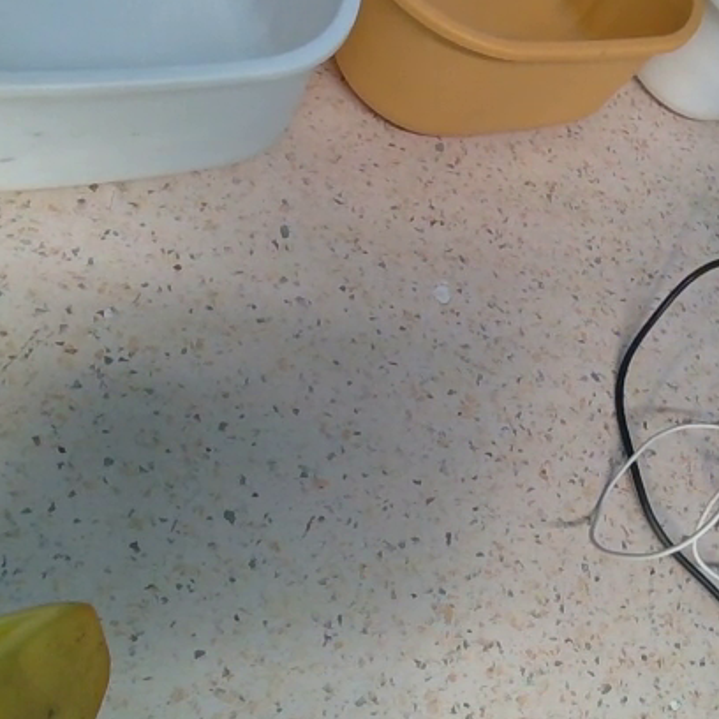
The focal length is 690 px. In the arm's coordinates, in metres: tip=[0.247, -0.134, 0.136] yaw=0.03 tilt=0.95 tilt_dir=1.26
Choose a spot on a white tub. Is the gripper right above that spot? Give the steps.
White tub: at (16, 78)
Where the gripper would land: (264, 662)
Error right in the picture ≈ -0.085 m
Error up in the picture ≈ 0.126 m
Picture right, in the arm's axes = (cos(yaw), sin(yaw)) = (cos(0.03), sin(0.03)) = (1.000, 0.030)
Picture up, in the arm's axes = (-sin(yaw), cos(yaw)) = (-0.030, 1.000)
Move = error right × picture right + error up × picture up = -0.085 × (1.000, 0.030) + 0.126 × (-0.030, 1.000) = (-0.089, 0.123) m
New position = tip + move = (0.247, -0.134) + (-0.089, 0.123) = (0.158, -0.011) m
Length of the move = √((-0.089)² + 0.123²) = 0.152 m
Lined up (within 0.02 m)? 0.152 ≥ 0.02, so no
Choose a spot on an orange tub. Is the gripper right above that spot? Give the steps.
Orange tub: at (452, 51)
Where the gripper would land: (264, 662)
Error right in the picture ≈ 0.031 m
Error up in the picture ≈ 0.195 m
Picture right, in the arm's axes = (cos(yaw), sin(yaw)) = (cos(0.03), sin(0.03)) = (1.000, 0.030)
Picture up, in the arm's axes = (-sin(yaw), cos(yaw)) = (-0.030, 1.000)
Move = error right × picture right + error up × picture up = 0.031 × (1.000, 0.030) + 0.195 × (-0.030, 1.000) = (0.025, 0.196) m
New position = tip + move = (0.247, -0.134) + (0.025, 0.196) = (0.272, 0.062) m
Length of the move = √(0.025² + 0.196²) = 0.198 m
Lined up (within 0.02 m)? 0.198 ≥ 0.02, so no
